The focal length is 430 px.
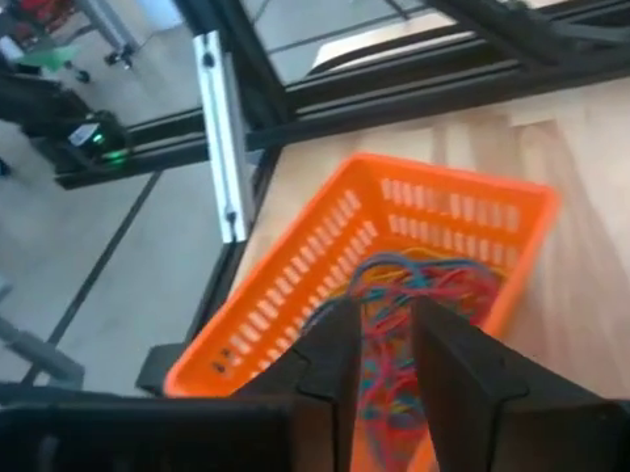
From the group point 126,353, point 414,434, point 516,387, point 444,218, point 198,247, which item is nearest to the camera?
point 516,387

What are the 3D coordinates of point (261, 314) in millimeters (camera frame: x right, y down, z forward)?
(-26, 39, 213)

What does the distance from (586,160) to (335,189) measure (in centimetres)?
15.2

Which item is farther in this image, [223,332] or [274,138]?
[274,138]

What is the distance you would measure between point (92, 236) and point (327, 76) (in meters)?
2.091

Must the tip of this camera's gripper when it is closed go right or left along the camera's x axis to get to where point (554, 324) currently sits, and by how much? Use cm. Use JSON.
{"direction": "right", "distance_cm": 9.3}

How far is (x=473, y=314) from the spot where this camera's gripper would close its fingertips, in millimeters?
107

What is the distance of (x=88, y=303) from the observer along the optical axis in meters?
1.810

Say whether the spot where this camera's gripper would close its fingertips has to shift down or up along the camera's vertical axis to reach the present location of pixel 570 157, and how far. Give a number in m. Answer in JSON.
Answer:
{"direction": "up", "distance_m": 0.067}

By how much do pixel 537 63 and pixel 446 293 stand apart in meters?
0.185

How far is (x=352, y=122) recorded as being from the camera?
35.0cm

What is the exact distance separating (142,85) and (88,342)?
234.0 cm

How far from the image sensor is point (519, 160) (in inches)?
10.33

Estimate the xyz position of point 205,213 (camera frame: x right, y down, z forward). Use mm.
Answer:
(-477, -100, 1910)

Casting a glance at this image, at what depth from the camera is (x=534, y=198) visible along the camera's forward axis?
17.2 cm

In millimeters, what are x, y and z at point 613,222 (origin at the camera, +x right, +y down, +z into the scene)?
(155, -7, 210)

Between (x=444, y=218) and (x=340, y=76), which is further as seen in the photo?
(x=340, y=76)

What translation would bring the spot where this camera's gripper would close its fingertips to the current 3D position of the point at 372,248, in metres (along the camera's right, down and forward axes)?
(0.016, -0.012, 0.144)

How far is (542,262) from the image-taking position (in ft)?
0.694

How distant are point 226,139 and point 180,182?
1.963m

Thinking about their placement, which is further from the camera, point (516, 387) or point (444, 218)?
point (444, 218)

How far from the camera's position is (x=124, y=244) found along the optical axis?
1.995 m

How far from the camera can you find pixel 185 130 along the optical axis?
441 mm

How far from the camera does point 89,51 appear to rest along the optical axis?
3890mm

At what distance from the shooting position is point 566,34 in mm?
265

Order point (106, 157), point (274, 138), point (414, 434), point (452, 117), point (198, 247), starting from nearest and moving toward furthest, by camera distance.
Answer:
point (414, 434)
point (452, 117)
point (274, 138)
point (106, 157)
point (198, 247)

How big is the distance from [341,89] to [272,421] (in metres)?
0.368
